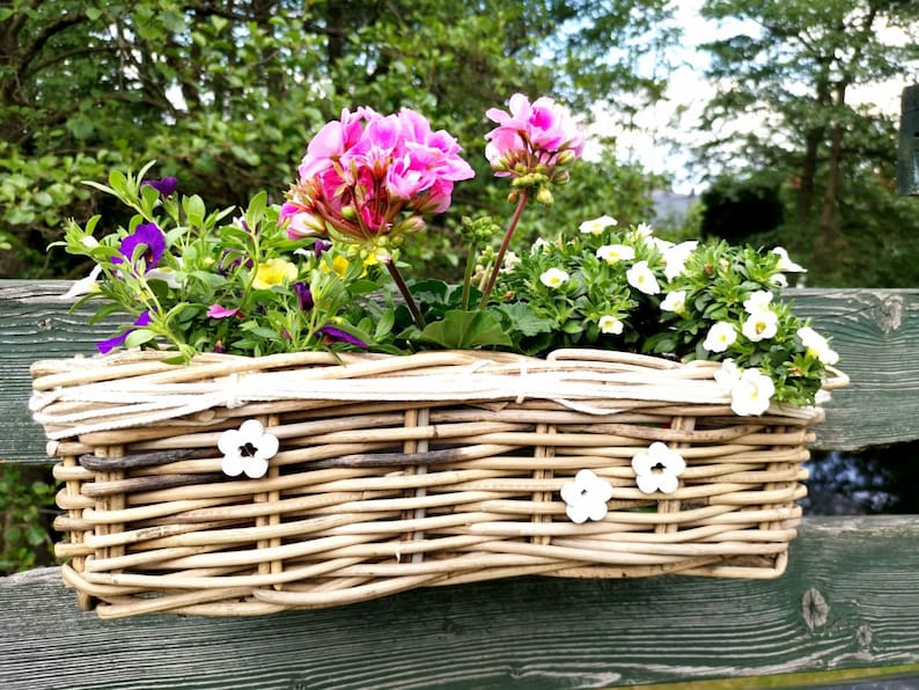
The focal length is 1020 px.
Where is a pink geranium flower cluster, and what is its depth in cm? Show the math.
Position in the image: (374, 177)
Edges: (281, 212), (460, 147)
Span in the image = sqrt((460 - 281)**2 + (212 - 147)**2) = 190 px
Physical span ~ 13.4 cm
Depth = focal length * physical span / span in the image = 1020 * 13.4 / 190 = 71.9 cm
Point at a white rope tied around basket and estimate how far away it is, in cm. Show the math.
Position in the image: (354, 389)
Edges: (30, 406), (806, 412)
Span in the image = sqrt((806 - 30)**2 + (412 - 406)**2) = 776 px
Physical span ~ 54.4 cm
Depth = focal length * physical span / span in the image = 1020 * 54.4 / 776 = 71.5 cm
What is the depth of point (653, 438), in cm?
77.7
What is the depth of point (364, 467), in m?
0.74
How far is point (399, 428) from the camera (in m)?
0.74
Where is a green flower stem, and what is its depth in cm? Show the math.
Position in the image: (505, 244)
Edges: (480, 308), (527, 188)
Span in the image = sqrt((527 - 480)**2 + (308 - 188)**2) = 129 px
Physical span ~ 9.8 cm
Depth = focal length * physical span / span in the image = 1020 * 9.8 / 129 = 77.5 cm
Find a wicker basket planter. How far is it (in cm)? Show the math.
Position in the image: (403, 477)
Edges: (61, 477), (802, 471)
Span in the image = sqrt((802 - 61)**2 + (477 - 471)**2) = 741 px
Physical span ~ 54.1 cm
Depth = focal length * physical span / span in the image = 1020 * 54.1 / 741 = 74.5 cm
